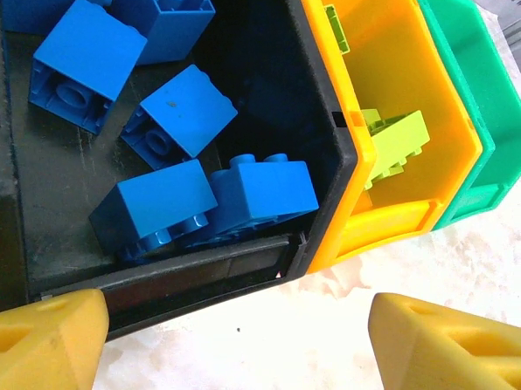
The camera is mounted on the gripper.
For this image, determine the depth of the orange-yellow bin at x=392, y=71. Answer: 23.0 cm
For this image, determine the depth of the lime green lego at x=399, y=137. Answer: 18.7 cm
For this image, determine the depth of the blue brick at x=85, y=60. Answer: 13.1 cm
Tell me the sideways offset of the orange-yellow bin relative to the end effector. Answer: right 10.3 cm
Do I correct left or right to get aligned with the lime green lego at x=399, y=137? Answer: right
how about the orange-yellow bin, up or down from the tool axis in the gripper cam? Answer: up
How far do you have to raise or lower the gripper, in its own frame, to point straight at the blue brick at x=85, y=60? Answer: up 5.7 cm
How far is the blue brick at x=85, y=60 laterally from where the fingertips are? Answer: left 5.9 cm
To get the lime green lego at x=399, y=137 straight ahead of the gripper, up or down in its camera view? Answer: up
